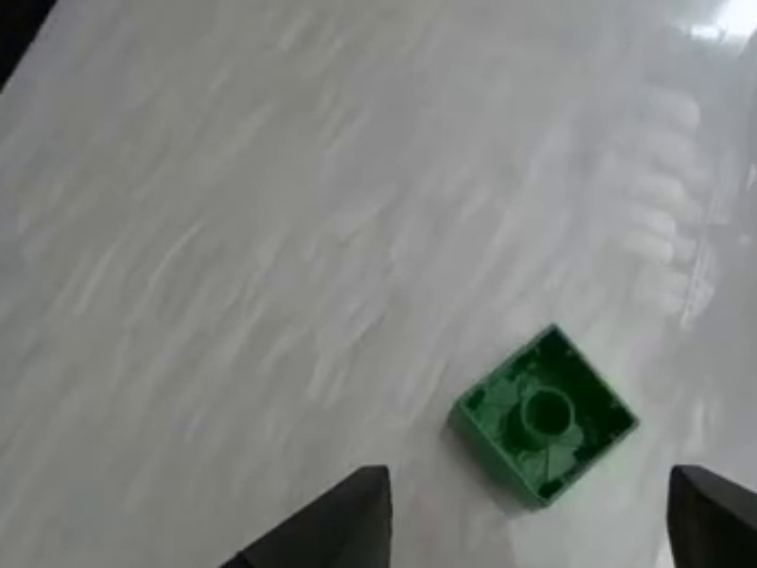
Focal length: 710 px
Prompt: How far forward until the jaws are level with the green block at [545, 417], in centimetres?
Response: 6.4

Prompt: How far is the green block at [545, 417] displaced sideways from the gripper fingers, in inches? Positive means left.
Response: -0.4

